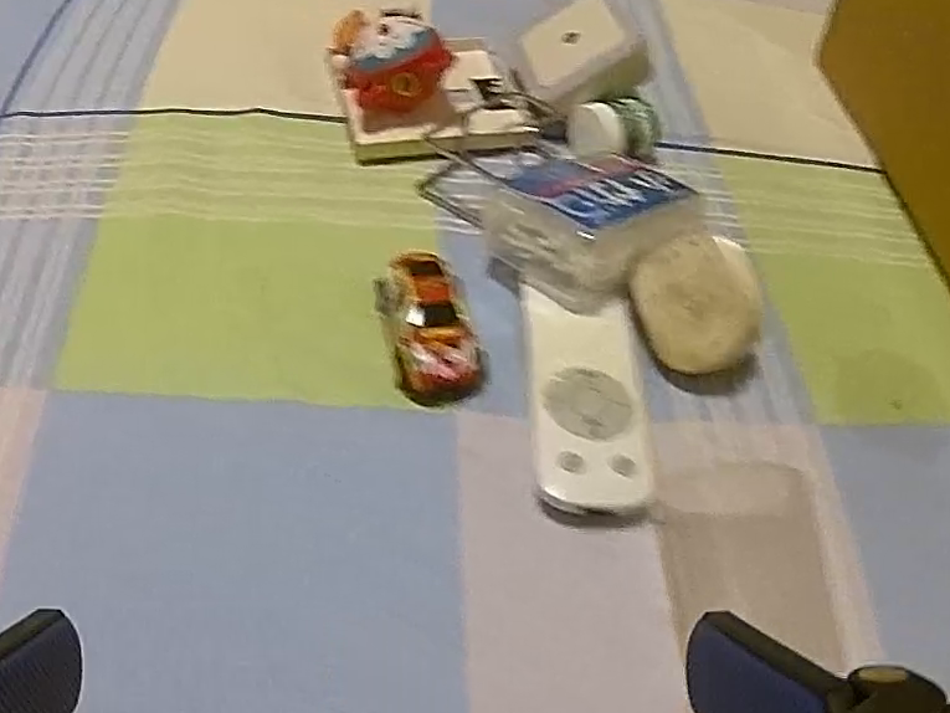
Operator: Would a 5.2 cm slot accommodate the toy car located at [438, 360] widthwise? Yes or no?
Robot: Yes.
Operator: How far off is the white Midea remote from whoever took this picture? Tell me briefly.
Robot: Close to 31.1 cm.
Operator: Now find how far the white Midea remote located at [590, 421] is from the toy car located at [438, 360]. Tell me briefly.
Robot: Roughly 5.7 cm in a straight line.
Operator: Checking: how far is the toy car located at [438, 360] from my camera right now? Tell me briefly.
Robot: Looks like 32.3 cm.
